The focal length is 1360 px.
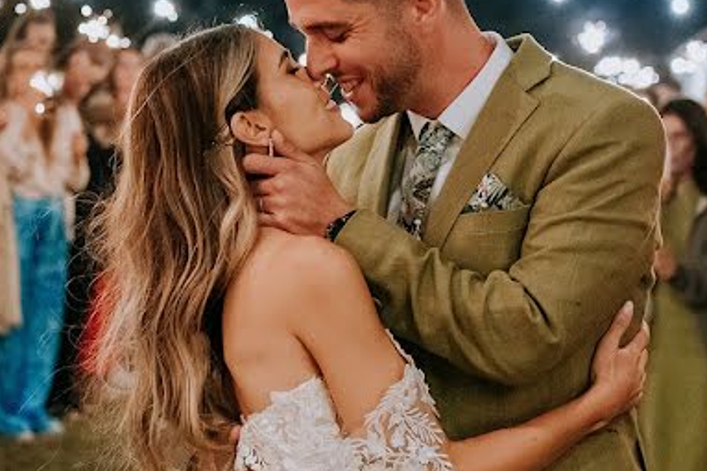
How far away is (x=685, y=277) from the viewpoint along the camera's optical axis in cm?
629

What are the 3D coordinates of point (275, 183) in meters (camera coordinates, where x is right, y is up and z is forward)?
(-0.14, 0.09, 2.41)

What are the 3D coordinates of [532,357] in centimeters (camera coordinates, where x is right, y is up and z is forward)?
(30, -21, 231)

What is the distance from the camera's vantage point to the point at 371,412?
234cm

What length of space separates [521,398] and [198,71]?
0.84 m

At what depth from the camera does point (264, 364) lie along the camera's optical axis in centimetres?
242

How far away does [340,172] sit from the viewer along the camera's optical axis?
3.09m

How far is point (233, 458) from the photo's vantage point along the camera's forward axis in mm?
2538

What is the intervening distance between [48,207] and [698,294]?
15.6ft

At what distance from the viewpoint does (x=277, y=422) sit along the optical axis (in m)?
2.41

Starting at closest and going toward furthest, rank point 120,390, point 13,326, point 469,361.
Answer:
point 469,361 → point 120,390 → point 13,326

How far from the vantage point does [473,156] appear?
2531 millimetres

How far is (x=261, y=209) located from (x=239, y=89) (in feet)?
0.75

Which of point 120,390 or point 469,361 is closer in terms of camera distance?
point 469,361

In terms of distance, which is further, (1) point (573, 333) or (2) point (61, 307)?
(2) point (61, 307)

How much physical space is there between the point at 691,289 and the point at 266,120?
418cm

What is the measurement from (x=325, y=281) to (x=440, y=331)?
21cm

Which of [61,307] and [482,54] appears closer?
[482,54]

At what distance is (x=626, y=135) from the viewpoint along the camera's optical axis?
2.46m

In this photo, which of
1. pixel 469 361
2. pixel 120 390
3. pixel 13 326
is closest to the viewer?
pixel 469 361

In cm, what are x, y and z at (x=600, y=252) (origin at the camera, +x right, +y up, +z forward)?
(43, -3, 237)

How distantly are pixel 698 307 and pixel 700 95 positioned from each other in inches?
840

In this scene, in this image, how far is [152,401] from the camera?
2.57 meters
